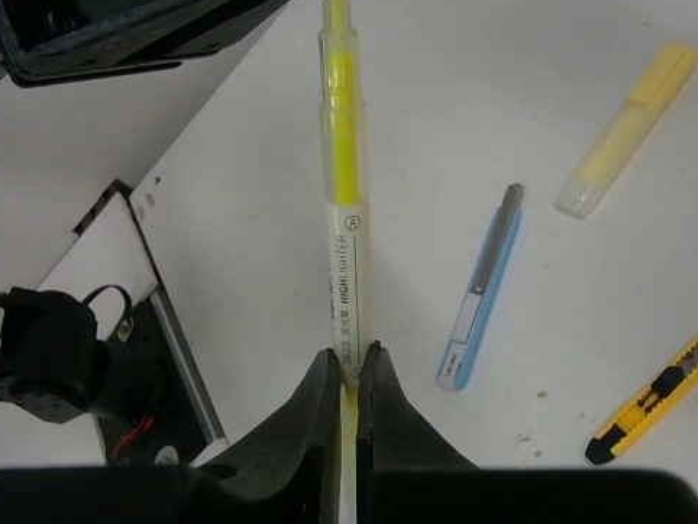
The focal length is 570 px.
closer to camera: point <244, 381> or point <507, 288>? Point <507, 288>.
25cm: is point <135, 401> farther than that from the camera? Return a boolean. True
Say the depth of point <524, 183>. Approx. 37.8cm.
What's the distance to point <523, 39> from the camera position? Approx. 42.8cm.
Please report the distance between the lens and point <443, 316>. Approx. 37.5cm.
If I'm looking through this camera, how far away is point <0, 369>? Approx. 40.0cm.
